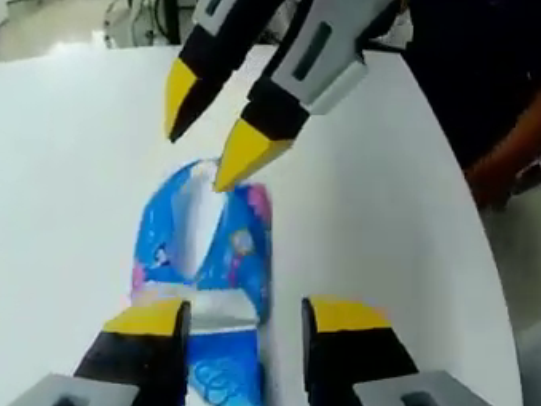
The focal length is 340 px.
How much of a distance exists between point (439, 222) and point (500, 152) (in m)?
0.348

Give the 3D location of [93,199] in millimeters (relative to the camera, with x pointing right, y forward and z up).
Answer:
(-184, 319, -1)

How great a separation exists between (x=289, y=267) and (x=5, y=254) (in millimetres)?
286

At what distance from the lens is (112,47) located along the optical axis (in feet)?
6.657

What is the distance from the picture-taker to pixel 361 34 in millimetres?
112

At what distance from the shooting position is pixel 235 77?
455 mm

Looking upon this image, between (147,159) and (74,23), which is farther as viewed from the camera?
(74,23)

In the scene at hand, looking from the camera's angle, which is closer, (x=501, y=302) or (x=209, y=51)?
(x=209, y=51)

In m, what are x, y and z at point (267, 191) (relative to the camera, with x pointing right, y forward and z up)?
(-0.003, 0.335, 0.012)

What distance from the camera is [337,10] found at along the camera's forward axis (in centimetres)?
11.3

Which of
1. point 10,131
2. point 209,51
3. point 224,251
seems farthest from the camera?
point 10,131

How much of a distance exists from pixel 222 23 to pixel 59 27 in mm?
3191

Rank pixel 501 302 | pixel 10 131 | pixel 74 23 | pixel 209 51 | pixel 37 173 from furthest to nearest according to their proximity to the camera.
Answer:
pixel 74 23 > pixel 10 131 > pixel 37 173 > pixel 501 302 > pixel 209 51

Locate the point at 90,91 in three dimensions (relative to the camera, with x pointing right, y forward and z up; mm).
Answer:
(-269, 431, 159)

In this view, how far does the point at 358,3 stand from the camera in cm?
10.8

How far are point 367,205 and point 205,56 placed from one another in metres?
0.229

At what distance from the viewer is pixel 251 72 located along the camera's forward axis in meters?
0.462

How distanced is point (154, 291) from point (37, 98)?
1.356 feet

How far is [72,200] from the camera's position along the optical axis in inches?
12.41

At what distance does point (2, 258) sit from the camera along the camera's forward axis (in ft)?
0.865

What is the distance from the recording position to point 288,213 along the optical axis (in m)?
0.322

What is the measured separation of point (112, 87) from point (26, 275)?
0.306 metres
